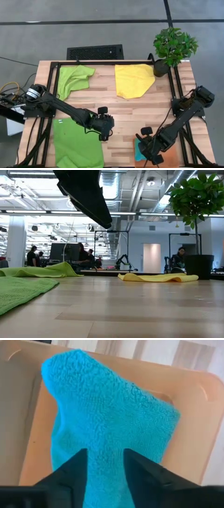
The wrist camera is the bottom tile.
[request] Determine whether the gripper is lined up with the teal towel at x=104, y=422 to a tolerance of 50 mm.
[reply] yes
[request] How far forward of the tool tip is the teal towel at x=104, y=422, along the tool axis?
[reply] 0.010 m
